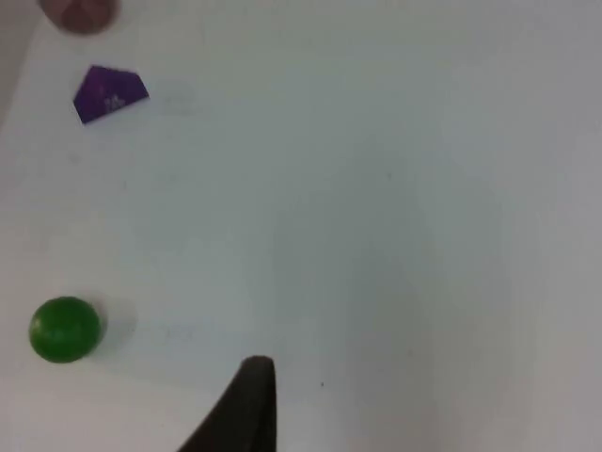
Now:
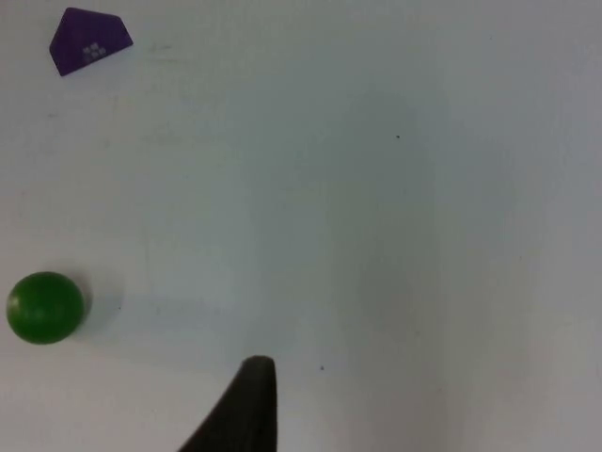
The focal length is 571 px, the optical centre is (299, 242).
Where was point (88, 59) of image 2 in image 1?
[108, 109]
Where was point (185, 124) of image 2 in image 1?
[194, 166]
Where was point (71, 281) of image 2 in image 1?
[89, 304]
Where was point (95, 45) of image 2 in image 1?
[115, 97]
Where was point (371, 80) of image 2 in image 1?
[362, 126]
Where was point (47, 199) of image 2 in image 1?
[67, 233]
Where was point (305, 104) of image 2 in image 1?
[302, 147]
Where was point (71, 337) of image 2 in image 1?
[86, 357]
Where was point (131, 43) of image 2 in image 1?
[146, 96]
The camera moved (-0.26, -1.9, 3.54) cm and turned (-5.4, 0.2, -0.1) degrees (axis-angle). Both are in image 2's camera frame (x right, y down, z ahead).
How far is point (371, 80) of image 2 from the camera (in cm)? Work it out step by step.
Same point in image 1: (362, 126)
Lens distortion: small
Corrected for the turn = (362, 126) rotated by (5.4, -0.2, 0.1) degrees = (362, 69)
Disparity in y = 69 − 80 = -11 px
Pixels from centre = 69 − 242 = -173 px
Depth = (focal length × move down − pixels from centre × move ahead) / disparity = (571 × (-1.9) − (-173) × 3.54) / (-11) = (-1084.9 − (-612.42)) / (-11) = -472.48 / (-11) = 43.0 cm
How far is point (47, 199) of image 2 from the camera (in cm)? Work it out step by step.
Same point in image 1: (67, 233)
Lens distortion: small
Corrected for the turn = (67, 233) rotated by (5.4, -0.2, 0.1) degrees = (63, 178)
Disparity in y = 178 − 199 = -21 px
Pixels from centre = 178 − 242 = -64 px
Depth = (focal length × move down − pixels from centre × move ahead) / disparity = (571 × (-1.9) − (-64) × 3.54) / (-21) = (-1084.9 − (-226.56)) / (-21) = -858.34 / (-21) = 40.9 cm
